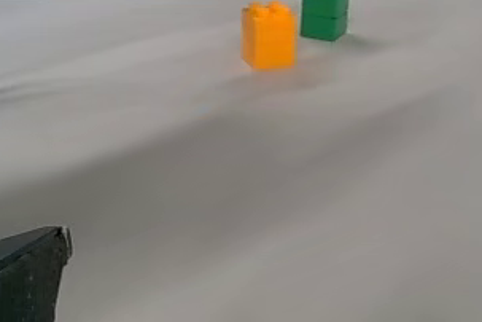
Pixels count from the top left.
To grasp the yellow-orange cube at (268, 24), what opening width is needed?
0.040 m
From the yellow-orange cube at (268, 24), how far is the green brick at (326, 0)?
0.092 m
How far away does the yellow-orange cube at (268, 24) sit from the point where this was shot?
0.452 m
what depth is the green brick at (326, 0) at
0.520 m
